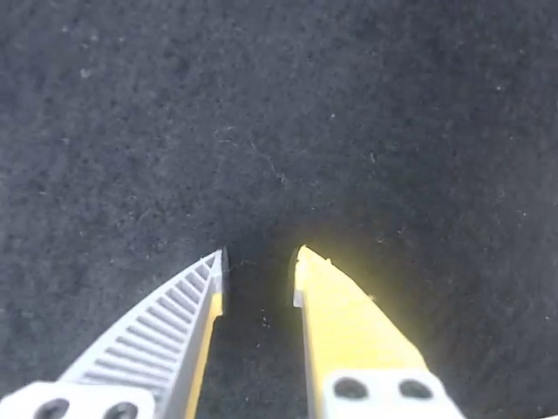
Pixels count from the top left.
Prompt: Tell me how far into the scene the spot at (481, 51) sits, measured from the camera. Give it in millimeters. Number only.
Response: 111

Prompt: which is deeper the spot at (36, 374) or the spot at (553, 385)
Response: spot at (553, 385)

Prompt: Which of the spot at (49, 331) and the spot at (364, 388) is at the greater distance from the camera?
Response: spot at (49, 331)

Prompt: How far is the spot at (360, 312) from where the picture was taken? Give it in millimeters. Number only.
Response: 93

